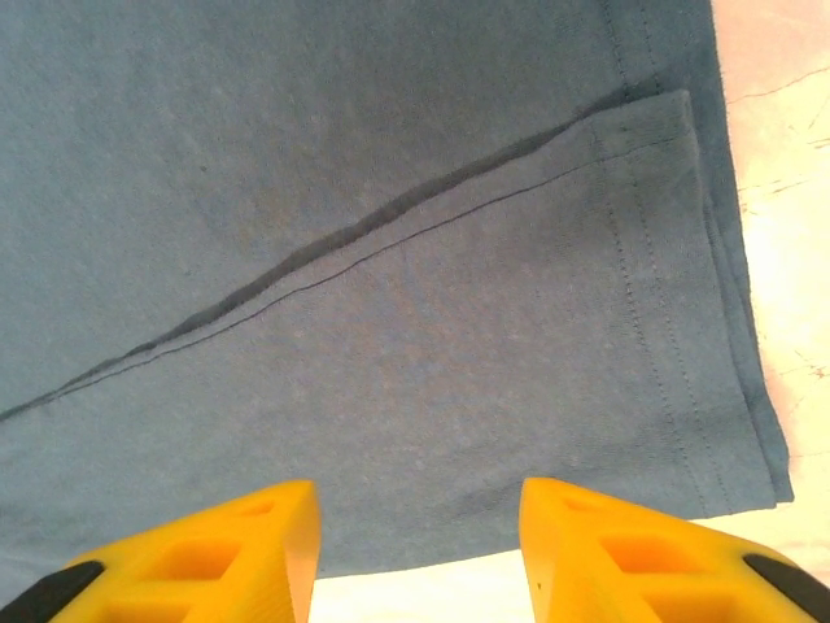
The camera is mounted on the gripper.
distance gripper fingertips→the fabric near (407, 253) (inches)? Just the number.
2.7

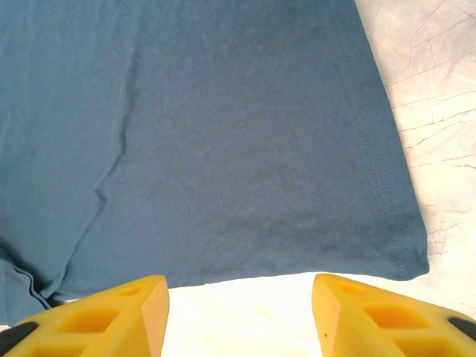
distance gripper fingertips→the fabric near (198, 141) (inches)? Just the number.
5.4

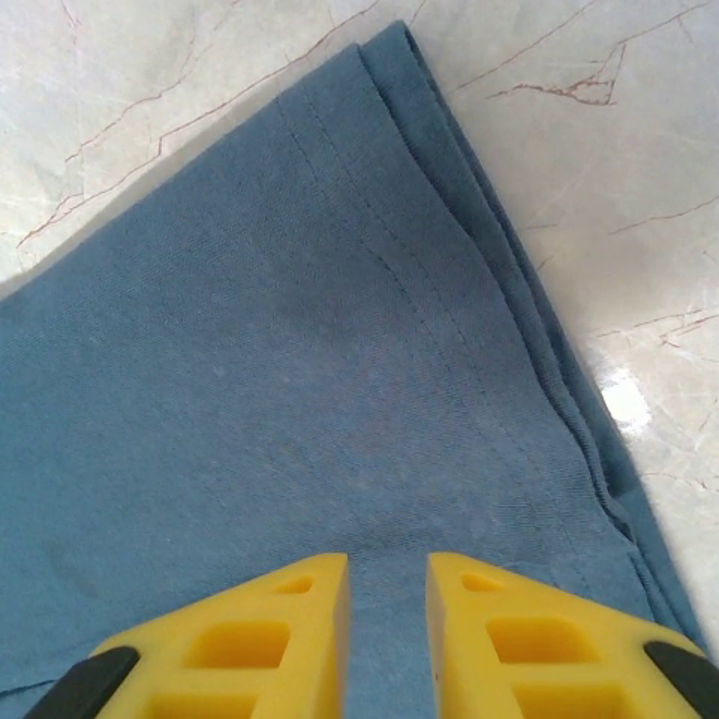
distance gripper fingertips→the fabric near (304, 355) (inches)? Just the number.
2.4

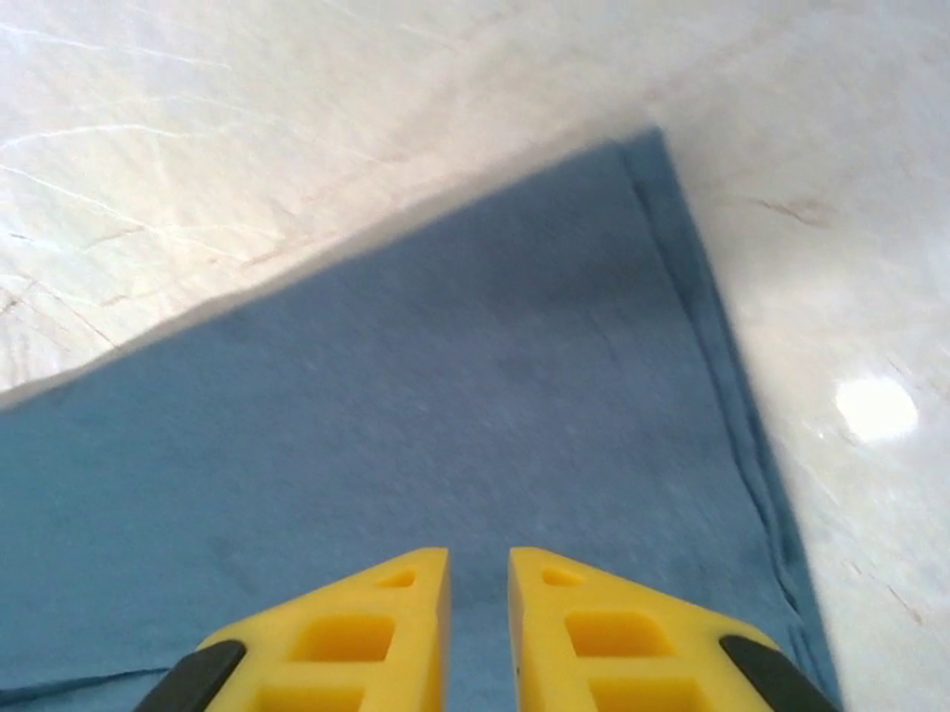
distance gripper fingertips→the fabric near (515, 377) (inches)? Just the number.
2.4

